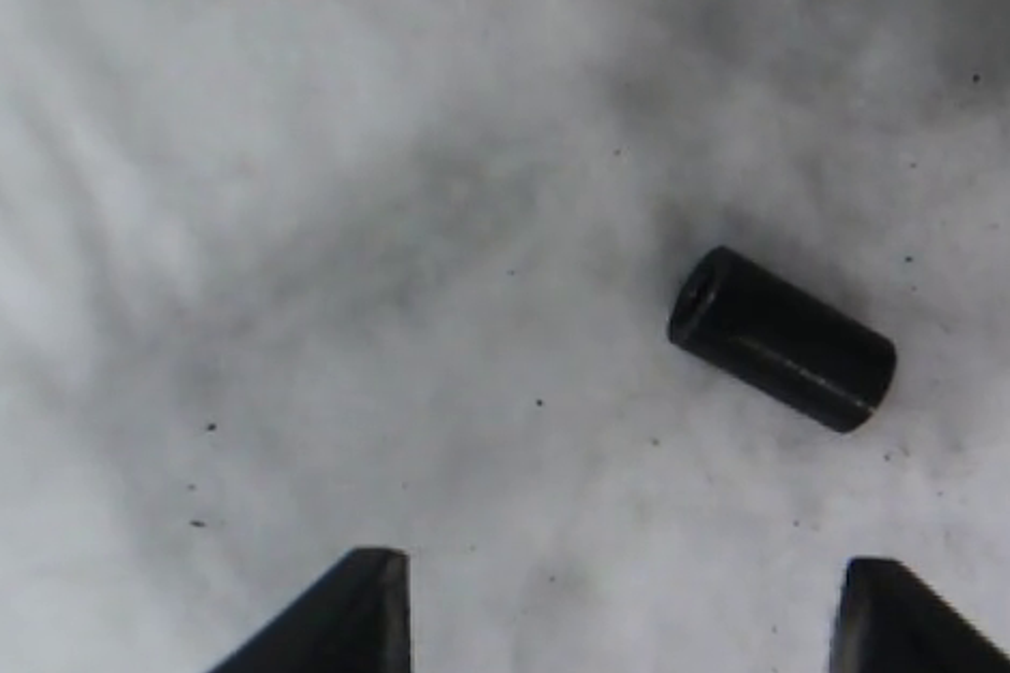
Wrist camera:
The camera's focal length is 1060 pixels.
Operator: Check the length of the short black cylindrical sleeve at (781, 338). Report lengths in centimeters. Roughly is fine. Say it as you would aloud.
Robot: Four centimetres
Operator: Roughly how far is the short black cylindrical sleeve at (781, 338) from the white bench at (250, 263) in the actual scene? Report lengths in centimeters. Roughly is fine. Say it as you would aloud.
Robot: Eight centimetres
